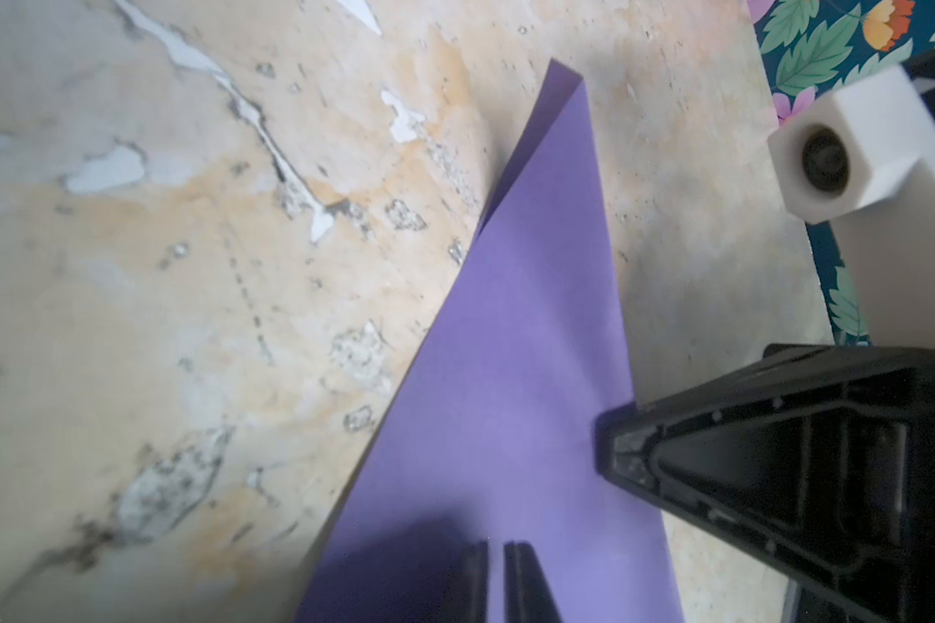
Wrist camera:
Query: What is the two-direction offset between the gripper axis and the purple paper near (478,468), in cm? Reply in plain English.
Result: Slide 0.6 cm left and 1.2 cm up.
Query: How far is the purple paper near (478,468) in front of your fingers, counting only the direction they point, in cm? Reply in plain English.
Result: Still 1.5 cm.
